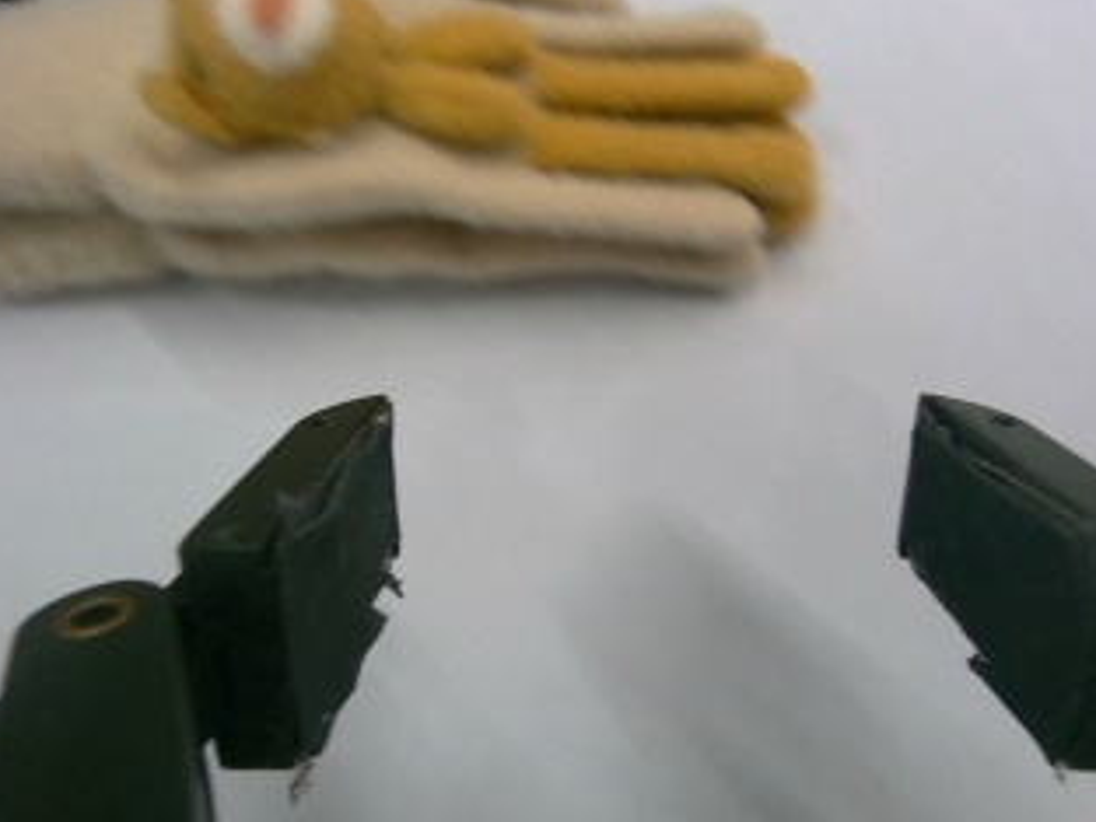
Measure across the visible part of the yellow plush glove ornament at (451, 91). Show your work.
Physical size ≈ 13.2 cm
Edges: (172, 47), (812, 150)
Size in pixels = √((812 - 172)² + (150 - 47)²) = 648 px
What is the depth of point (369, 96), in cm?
14.7
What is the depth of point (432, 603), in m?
0.141
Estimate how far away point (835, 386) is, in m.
0.162
